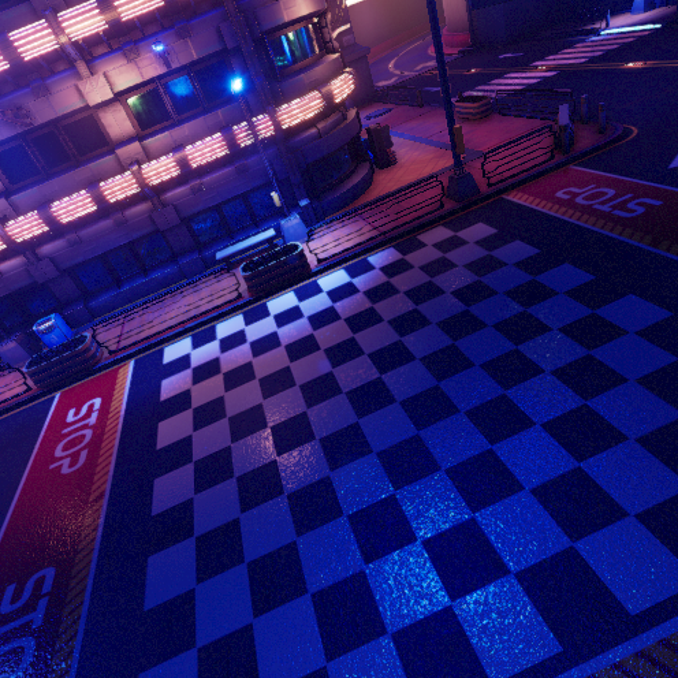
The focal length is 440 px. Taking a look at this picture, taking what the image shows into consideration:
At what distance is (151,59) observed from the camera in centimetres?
1335

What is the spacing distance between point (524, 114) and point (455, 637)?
21.9 meters

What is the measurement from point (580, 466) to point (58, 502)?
10634 millimetres

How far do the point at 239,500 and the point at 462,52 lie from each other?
152ft

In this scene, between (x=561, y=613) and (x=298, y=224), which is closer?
(x=561, y=613)

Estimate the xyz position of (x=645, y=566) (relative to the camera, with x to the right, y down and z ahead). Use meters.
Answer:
(3.77, 2.79, 6.01)

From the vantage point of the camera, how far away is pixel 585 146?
15704 millimetres

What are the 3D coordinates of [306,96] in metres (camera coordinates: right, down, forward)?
(-1.20, -8.78, 15.07)

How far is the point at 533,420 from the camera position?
317 inches

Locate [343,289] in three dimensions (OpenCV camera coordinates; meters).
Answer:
(0.09, -1.59, 13.47)

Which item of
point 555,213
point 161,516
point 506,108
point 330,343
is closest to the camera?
point 161,516

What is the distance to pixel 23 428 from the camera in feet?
41.8

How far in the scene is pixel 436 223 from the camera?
1502cm

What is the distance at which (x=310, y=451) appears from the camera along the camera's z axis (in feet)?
29.3

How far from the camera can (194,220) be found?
56.2 feet

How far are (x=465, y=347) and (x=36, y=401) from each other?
44.0 ft

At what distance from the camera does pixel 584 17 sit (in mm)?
34690

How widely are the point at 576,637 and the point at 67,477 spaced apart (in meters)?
10.5

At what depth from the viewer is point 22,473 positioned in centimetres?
1108

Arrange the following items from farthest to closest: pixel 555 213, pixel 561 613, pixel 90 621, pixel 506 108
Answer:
1. pixel 506 108
2. pixel 555 213
3. pixel 90 621
4. pixel 561 613

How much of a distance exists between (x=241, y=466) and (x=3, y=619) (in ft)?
16.2

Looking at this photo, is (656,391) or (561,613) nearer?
(561,613)
